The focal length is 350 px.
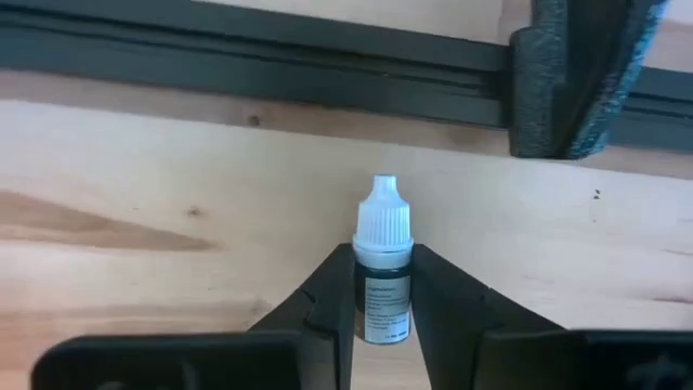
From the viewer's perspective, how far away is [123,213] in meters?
0.106

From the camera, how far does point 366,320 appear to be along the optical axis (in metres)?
0.093

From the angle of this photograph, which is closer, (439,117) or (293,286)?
(439,117)

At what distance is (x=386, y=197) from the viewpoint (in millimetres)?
95

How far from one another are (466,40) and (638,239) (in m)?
0.091

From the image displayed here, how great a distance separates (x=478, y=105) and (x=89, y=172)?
0.111 metres

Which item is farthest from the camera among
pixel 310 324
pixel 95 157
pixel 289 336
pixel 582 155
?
pixel 95 157

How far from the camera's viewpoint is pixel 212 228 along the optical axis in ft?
0.356

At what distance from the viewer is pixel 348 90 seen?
0.287ft

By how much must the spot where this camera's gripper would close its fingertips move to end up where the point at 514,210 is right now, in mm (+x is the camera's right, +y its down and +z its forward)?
(43, -14, 3)

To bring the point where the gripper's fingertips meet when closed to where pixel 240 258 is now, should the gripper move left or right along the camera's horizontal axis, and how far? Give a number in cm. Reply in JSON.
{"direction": "left", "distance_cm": 4.4}

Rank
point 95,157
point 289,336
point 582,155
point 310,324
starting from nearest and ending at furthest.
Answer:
1. point 289,336
2. point 310,324
3. point 582,155
4. point 95,157

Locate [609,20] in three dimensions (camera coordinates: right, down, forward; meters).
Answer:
(0.050, -0.034, 0.066)

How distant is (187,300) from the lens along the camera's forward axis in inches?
4.45

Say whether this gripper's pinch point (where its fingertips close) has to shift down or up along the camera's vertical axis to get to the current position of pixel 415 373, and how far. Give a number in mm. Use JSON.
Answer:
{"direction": "down", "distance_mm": 43}

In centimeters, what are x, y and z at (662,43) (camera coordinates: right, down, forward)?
(9.3, -4.5, 10.3)

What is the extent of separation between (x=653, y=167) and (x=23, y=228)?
0.196 metres

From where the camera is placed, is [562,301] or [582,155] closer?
[582,155]

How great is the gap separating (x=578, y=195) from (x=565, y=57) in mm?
54

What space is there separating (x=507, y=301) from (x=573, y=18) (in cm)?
5.9

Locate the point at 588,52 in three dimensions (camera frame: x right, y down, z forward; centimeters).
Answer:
(4.9, -2.9, 7.0)

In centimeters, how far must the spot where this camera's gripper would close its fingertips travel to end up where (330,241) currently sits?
1.7

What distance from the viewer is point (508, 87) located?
88mm

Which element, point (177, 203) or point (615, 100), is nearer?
point (615, 100)

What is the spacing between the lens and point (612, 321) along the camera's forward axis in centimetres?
12.2

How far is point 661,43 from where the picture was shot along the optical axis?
0.338 ft
